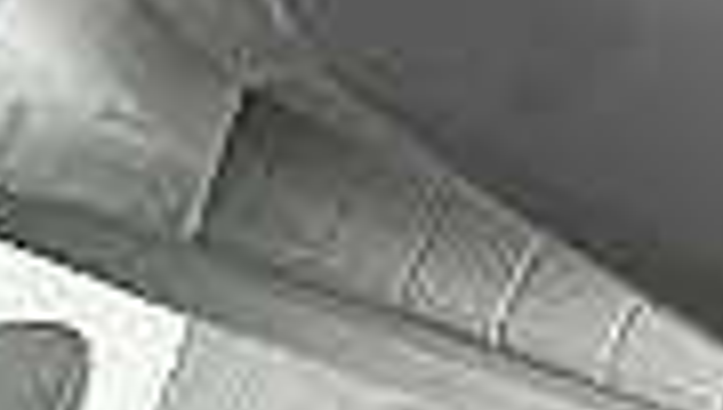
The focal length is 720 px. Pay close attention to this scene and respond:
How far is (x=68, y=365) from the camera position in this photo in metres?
0.511

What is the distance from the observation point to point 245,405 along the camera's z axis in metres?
0.675

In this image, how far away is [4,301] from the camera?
371 mm

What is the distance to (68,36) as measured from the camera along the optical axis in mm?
348

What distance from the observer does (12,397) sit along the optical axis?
509 millimetres
